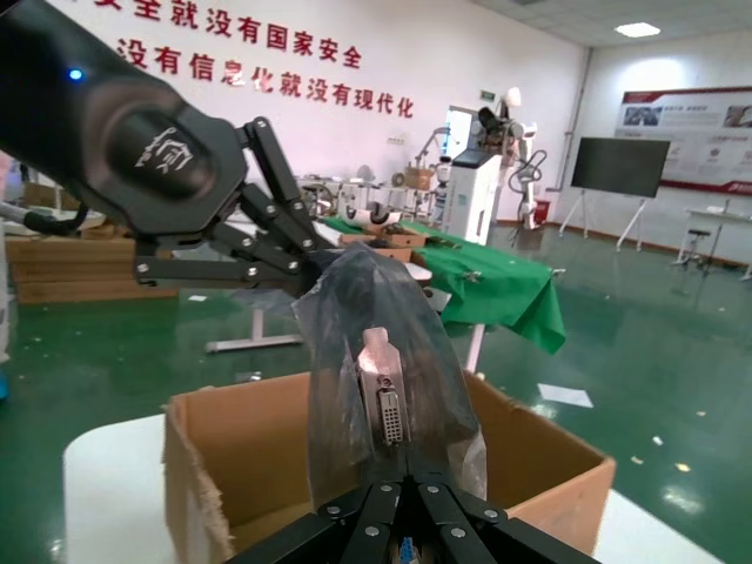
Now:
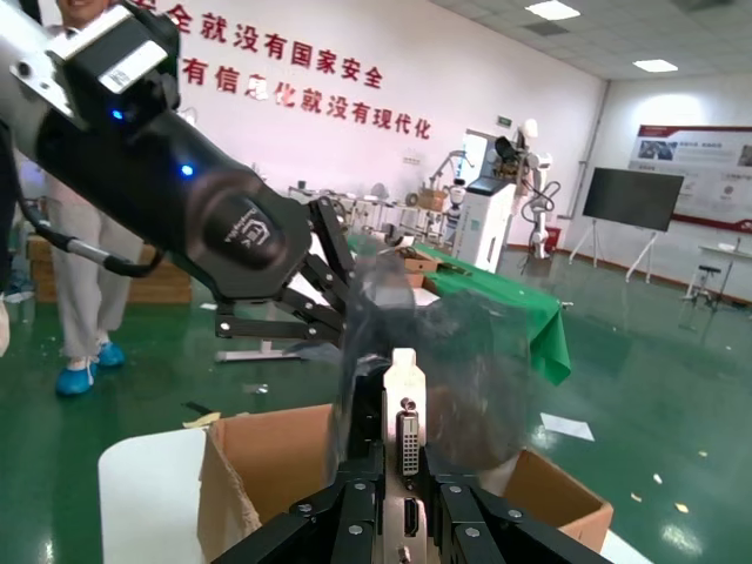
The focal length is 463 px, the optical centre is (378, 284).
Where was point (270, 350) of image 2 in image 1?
[262, 337]
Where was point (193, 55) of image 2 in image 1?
[165, 44]
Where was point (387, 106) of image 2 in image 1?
[367, 86]
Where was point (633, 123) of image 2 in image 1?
[618, 91]
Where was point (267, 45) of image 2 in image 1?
[240, 29]
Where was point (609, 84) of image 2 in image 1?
[591, 51]
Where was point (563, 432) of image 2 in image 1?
[561, 401]
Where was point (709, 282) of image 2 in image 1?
[699, 246]
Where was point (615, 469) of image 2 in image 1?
[614, 434]
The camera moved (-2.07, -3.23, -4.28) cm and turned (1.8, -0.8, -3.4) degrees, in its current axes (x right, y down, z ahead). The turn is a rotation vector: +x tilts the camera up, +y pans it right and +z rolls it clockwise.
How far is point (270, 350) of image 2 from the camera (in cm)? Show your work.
Same point in image 1: (262, 337)
Lens distortion: small
Corrected for the turn = (262, 337) rotated by (-1.8, 0.8, 3.4) degrees = (265, 345)
Disparity in x = 265 − 270 = -5 px, too small to triangulate
Depth ≈ 260.1 cm
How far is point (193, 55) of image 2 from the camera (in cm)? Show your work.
Same point in image 1: (165, 44)
Lens distortion: small
Corrected for the turn = (165, 44) rotated by (-1.8, 0.8, 3.4) degrees = (190, 52)
Disparity in x = 190 − 193 = -3 px, too small to triangulate
Depth ≈ 532.8 cm
